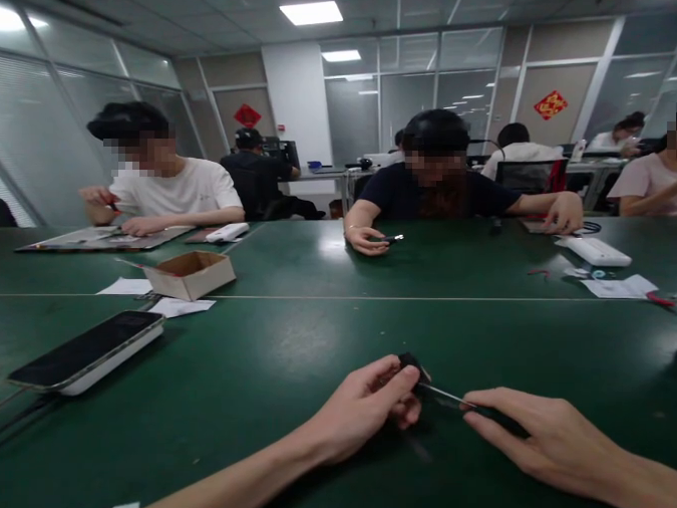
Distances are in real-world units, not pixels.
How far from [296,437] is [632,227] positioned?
5.045 ft

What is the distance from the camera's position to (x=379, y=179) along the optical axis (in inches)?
43.08

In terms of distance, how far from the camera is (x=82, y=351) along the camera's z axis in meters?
0.402

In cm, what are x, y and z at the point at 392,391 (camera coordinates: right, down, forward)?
(4.7, 15.7, 25.1)

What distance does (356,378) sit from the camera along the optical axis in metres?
0.275

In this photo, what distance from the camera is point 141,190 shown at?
1.322 metres

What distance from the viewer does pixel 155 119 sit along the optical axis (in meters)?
1.145

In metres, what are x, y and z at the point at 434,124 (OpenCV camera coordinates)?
(0.255, -0.446, 0.856)

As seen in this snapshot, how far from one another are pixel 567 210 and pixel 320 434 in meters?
0.917

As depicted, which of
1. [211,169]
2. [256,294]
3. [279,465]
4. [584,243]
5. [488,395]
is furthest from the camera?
[211,169]

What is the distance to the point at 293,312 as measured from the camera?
53.6 cm

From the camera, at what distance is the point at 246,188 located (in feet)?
7.844

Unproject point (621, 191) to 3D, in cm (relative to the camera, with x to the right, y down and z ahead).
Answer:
(115.5, -34.0, 124.2)

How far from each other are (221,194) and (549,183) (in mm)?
2129

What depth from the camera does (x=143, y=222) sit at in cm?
101.5

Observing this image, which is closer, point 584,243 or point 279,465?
point 279,465

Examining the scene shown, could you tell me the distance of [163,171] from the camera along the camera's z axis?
119.0cm

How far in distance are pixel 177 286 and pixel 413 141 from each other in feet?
2.490

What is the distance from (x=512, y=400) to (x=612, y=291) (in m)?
0.459

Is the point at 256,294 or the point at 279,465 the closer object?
the point at 279,465

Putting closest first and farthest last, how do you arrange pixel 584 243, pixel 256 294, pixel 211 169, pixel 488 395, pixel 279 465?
pixel 279 465 < pixel 488 395 < pixel 256 294 < pixel 584 243 < pixel 211 169

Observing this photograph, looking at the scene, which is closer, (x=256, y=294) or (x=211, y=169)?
(x=256, y=294)

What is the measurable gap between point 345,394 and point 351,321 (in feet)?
0.744
